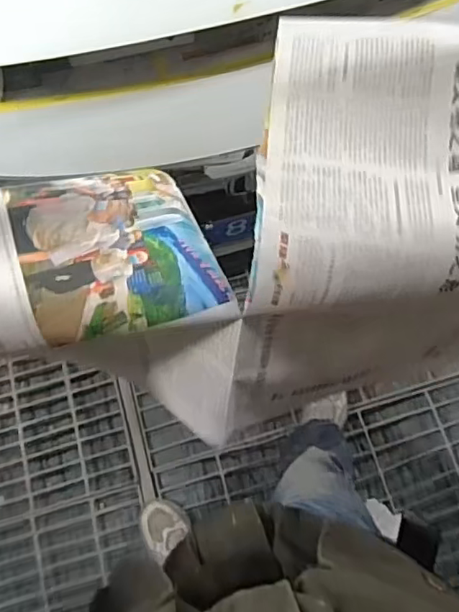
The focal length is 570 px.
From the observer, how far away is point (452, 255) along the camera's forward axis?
1.347ft

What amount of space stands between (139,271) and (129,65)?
22.23 inches

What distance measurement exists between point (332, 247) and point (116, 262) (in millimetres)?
152

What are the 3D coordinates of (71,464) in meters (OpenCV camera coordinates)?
(-0.393, 0.376, 1.465)

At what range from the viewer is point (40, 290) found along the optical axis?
1.240 ft

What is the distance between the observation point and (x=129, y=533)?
1432mm

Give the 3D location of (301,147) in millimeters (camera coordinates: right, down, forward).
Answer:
(54, -121, 416)

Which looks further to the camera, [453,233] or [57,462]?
[57,462]

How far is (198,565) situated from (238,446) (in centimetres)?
101.4

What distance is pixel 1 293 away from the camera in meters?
0.37

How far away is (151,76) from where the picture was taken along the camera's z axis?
2.796ft

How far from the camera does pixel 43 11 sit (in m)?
0.72

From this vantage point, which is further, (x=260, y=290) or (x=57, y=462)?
(x=57, y=462)

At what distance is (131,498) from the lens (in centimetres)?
144.1

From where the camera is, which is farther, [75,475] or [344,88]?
[75,475]

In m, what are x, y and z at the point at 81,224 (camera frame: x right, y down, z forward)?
(-0.111, -0.062, 0.413)

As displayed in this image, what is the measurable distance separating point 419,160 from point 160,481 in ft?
3.89

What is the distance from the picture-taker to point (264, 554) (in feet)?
1.75

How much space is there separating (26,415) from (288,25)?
1281 mm

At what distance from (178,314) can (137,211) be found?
0.09 meters

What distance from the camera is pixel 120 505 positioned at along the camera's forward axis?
1.44m
